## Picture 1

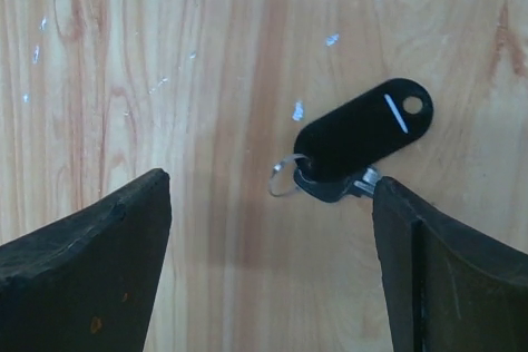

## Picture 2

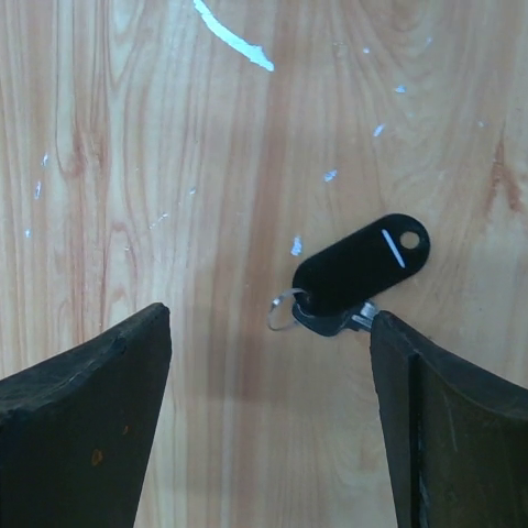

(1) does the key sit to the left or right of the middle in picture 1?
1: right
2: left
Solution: 1
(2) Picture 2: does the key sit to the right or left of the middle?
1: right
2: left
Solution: 1
